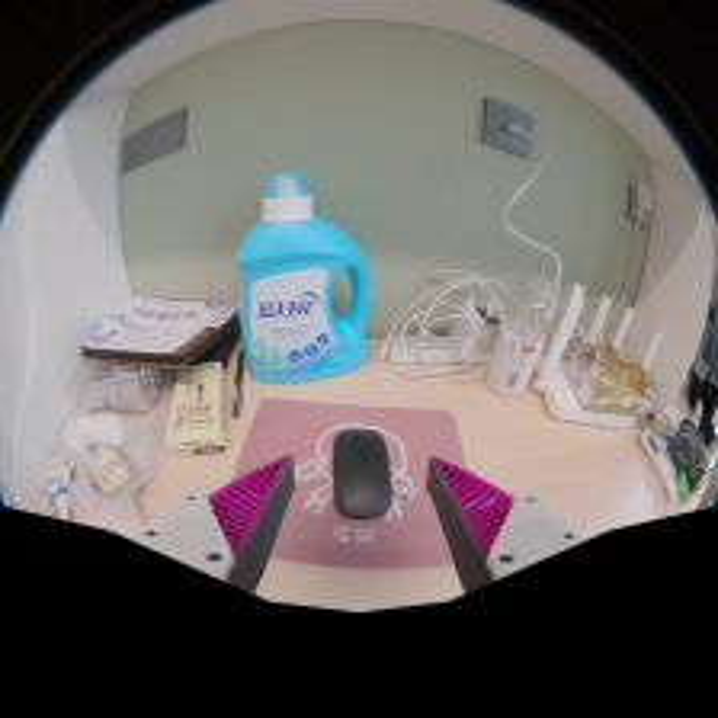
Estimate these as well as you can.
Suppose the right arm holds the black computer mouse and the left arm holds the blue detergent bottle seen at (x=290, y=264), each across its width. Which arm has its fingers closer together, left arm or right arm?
Right arm.

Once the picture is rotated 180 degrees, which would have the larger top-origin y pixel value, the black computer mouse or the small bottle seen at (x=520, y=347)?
The small bottle.

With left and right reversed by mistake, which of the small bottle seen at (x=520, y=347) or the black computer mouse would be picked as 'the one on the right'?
The black computer mouse.

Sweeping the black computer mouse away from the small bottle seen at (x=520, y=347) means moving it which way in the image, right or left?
Left.

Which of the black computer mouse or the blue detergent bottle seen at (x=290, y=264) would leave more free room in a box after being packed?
The black computer mouse.

